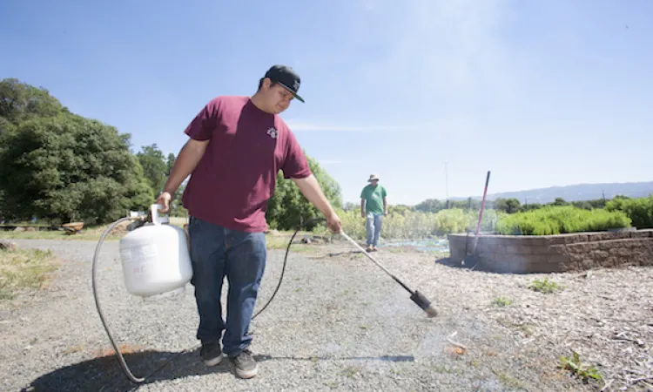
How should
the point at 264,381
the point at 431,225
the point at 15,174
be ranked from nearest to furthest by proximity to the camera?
the point at 264,381, the point at 431,225, the point at 15,174

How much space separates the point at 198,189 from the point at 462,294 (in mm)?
3136

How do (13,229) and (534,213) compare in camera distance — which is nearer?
(534,213)

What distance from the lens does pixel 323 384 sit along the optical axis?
82.2 inches

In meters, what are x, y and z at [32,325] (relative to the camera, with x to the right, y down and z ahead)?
(-2.69, 1.18, 3.31)

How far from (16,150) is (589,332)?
26.9 meters

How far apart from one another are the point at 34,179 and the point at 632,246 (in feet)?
81.7

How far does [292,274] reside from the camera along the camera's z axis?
216 inches

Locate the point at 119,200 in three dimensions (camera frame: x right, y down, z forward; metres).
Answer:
(-12.65, 0.29, 22.12)

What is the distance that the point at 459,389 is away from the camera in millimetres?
1987

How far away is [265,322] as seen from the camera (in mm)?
3234

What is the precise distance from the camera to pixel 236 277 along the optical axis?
229cm

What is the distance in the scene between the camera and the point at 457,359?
237 cm

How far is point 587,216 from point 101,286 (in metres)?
7.26

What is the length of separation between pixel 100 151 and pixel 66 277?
19.6 meters

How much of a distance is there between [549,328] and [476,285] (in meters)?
1.56

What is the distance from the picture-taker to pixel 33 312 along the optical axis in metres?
3.75

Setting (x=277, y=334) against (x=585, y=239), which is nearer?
(x=277, y=334)

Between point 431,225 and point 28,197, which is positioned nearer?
point 431,225

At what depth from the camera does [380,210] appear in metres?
8.01

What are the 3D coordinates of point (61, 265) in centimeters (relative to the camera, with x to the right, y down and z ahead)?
(-488, 128, 666)

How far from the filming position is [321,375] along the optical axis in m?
2.20

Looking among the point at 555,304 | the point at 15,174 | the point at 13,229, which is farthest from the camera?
the point at 15,174
